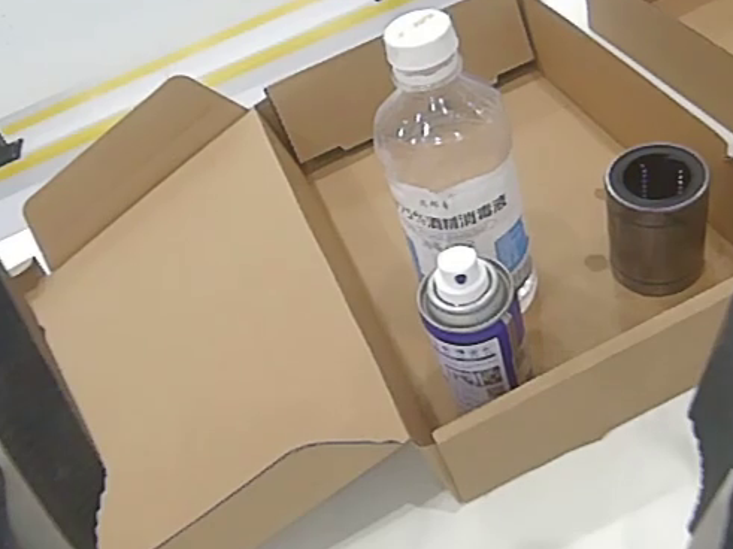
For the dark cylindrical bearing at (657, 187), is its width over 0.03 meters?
Yep

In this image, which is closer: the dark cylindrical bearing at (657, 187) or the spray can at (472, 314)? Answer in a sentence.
Between the dark cylindrical bearing at (657, 187) and the spray can at (472, 314), the one that comes first in depth is the spray can.

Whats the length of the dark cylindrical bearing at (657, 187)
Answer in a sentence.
The estimated length of the dark cylindrical bearing at (657, 187) is 0.081 meters.

